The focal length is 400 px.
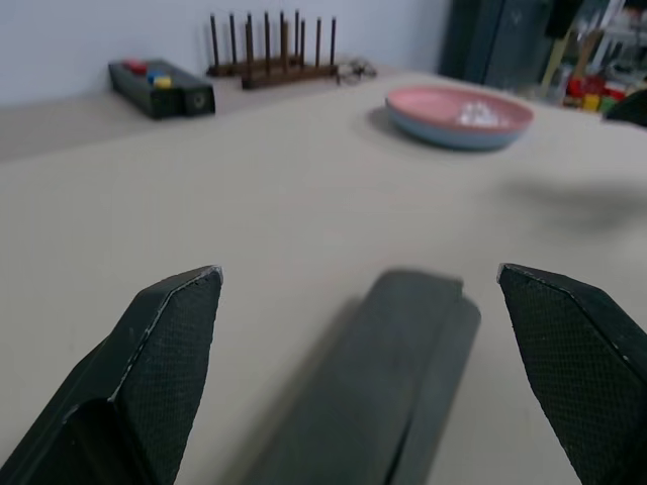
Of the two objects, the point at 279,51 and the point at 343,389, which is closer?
the point at 343,389

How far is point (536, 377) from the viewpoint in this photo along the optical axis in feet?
0.280

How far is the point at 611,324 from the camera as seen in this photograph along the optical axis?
66 mm

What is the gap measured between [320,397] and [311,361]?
4.9cm

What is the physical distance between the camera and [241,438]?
0.577 feet

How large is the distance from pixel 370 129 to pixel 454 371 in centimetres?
39.0

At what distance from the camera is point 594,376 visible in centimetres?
6.6

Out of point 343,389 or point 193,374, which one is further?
point 343,389

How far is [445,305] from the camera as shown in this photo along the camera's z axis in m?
0.209

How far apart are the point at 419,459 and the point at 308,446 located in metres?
0.041

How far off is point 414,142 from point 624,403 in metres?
0.454

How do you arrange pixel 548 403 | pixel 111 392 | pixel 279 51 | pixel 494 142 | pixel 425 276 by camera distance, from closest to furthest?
pixel 111 392
pixel 548 403
pixel 425 276
pixel 494 142
pixel 279 51

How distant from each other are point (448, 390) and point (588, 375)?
0.372ft

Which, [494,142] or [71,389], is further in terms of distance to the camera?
[494,142]

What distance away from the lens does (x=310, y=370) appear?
20.5 centimetres

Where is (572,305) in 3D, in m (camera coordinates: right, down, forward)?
(0.046, 0.011, 0.072)

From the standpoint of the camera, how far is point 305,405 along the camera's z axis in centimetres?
15.8

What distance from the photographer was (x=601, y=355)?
0.213 feet

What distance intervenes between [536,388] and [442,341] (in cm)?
10.6

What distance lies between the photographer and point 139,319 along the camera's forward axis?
6.8cm

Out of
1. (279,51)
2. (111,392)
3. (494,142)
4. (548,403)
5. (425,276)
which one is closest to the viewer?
(111,392)

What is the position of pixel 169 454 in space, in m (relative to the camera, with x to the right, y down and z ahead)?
(-0.026, 0.036, 0.069)

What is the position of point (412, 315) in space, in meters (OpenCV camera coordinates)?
(0.047, 0.035, 0.201)
